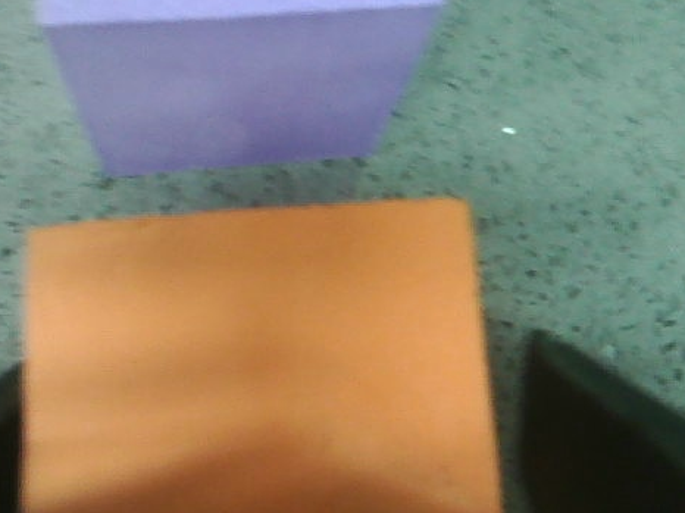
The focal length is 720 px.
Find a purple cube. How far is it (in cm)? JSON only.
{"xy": [224, 36], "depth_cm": 11.1}
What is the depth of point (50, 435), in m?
0.085
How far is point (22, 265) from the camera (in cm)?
15.2
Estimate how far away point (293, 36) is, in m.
0.113
